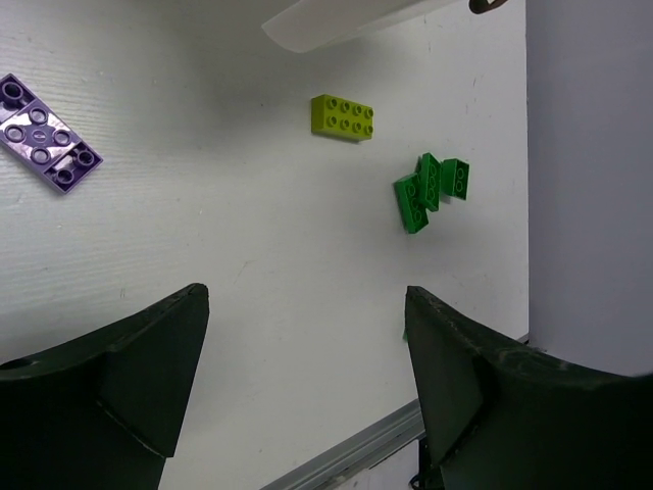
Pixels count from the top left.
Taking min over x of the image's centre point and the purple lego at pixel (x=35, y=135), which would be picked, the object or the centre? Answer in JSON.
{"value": "the object"}
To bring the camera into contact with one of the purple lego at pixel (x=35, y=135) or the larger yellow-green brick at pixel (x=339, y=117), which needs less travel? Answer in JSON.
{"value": "the purple lego"}
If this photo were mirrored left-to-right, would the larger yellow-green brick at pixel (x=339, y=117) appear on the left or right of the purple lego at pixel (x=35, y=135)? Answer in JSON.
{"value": "left"}
